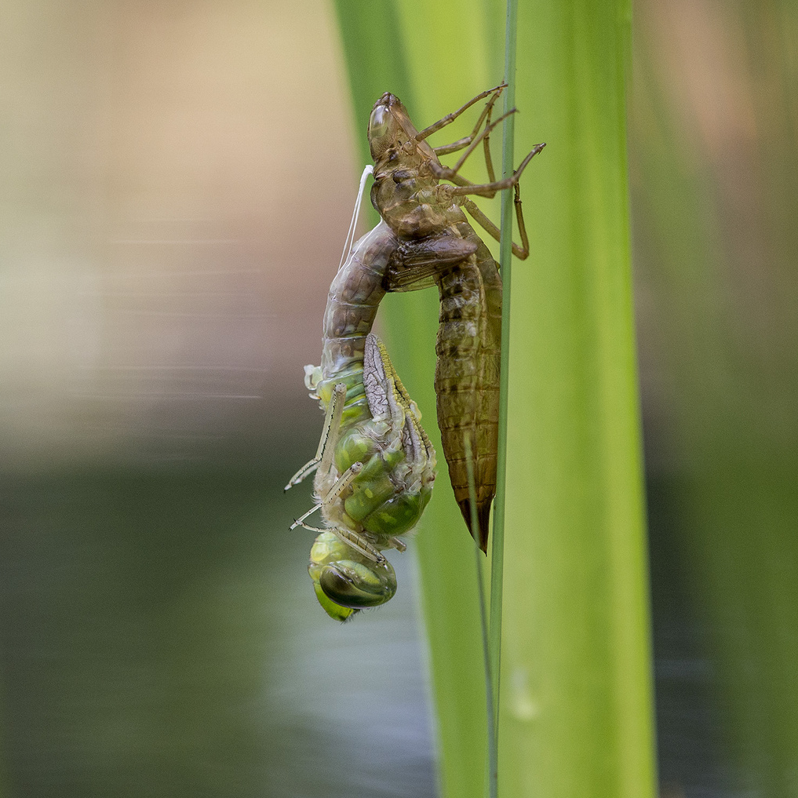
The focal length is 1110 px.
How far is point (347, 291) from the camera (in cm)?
12.4
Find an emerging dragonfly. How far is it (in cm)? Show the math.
Location: (363, 375)
Opposite edges: (360, 608), (474, 97)
Size in pixels = √((474 − 360)² + (608 − 97)²) = 524 px
Real size ≈ 5.6 cm
Depth = focal length × real size / size in pixels = 1110 × 5.6 / 524 = 11.9 cm
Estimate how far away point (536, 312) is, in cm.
9.6
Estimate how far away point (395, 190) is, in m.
0.117
